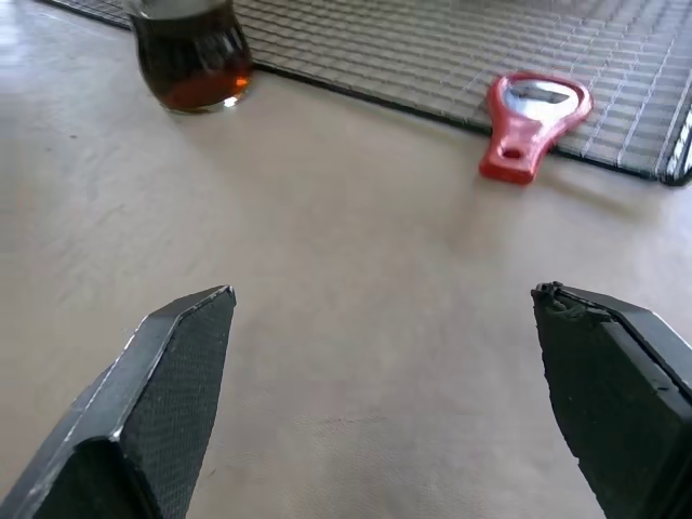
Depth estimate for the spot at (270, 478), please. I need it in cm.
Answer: 10.5 centimeters
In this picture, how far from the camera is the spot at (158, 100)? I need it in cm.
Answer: 21.5 centimeters
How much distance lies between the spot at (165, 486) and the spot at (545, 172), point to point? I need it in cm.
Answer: 17.2 centimeters
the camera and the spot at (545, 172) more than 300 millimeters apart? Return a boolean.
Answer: false
